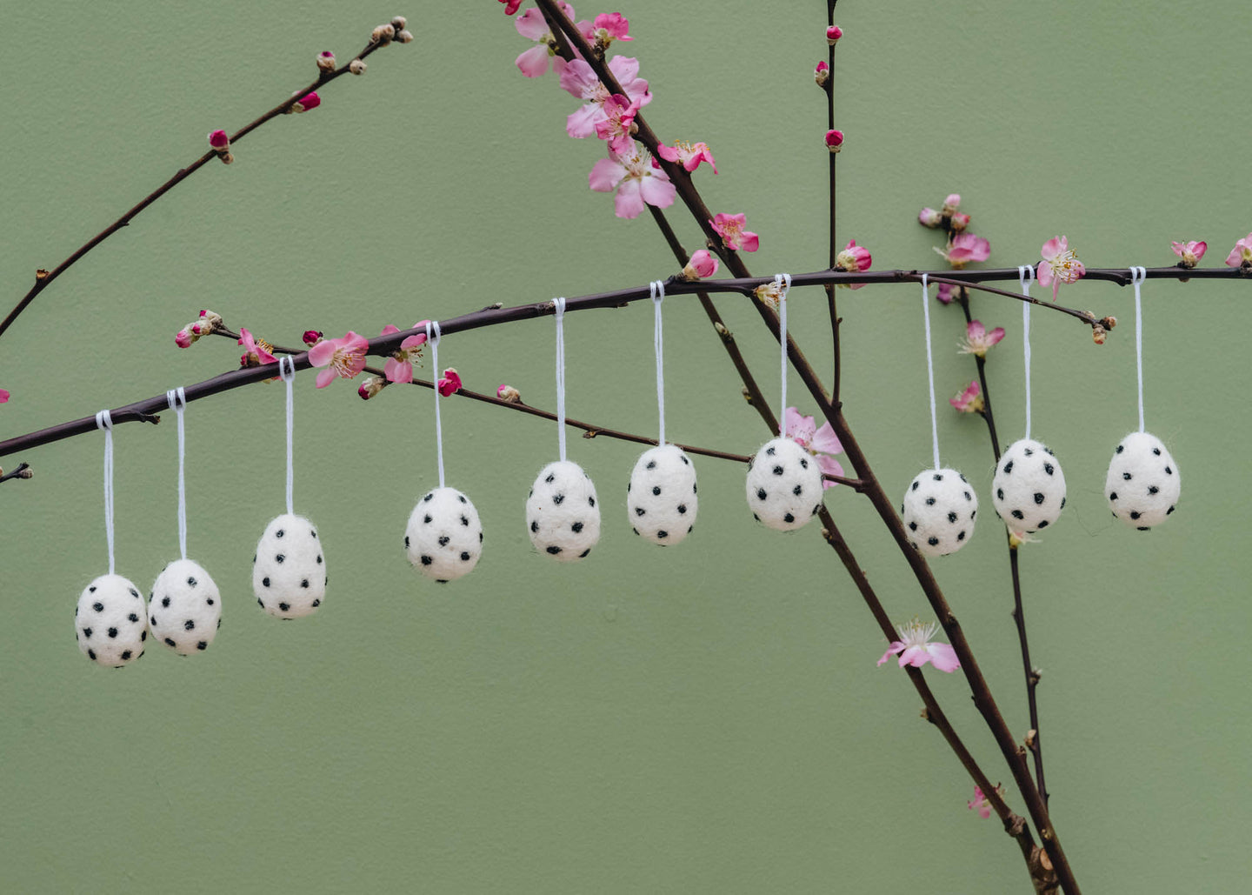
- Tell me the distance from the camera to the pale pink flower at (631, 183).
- 0.669 m
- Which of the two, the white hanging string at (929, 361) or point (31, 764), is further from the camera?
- point (31, 764)
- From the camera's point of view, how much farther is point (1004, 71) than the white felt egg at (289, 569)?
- 0.230 m
